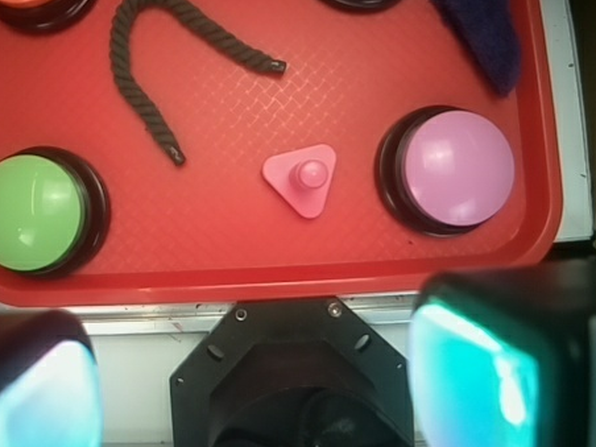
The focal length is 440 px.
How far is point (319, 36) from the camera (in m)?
0.30
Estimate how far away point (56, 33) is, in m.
0.30
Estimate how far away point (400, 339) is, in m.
0.28
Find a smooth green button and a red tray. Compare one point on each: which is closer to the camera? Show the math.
Smooth green button: at (28, 216), depth ≈ 25.4 cm
Red tray: at (201, 232), depth ≈ 28.9 cm
Depths: 25.4 < 28.9
Closer to the camera: smooth green button
